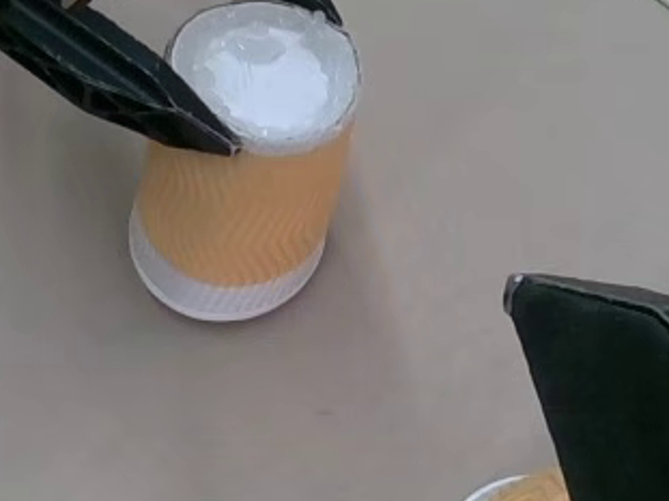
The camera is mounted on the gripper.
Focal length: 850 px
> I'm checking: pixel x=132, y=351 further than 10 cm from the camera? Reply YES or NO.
YES
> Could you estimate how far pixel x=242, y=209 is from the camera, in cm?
About 23.6 cm
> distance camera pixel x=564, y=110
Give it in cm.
About 35.9 cm
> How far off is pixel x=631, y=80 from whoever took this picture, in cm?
About 37.3 cm
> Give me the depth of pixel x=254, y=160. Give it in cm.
About 21.8 cm
